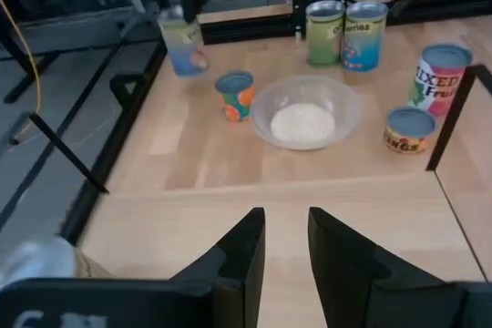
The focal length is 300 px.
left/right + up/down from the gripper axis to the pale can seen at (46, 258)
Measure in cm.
Left: 16.8 cm, then down: 8.3 cm
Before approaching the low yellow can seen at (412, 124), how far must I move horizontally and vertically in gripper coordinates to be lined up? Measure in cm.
Right: 19.9 cm, then down: 2.7 cm
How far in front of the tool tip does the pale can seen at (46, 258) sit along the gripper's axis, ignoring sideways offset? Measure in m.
0.084 m
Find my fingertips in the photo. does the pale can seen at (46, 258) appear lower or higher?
Lower
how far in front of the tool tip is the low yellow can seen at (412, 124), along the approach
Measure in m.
0.301 m
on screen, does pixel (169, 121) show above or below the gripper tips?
Above
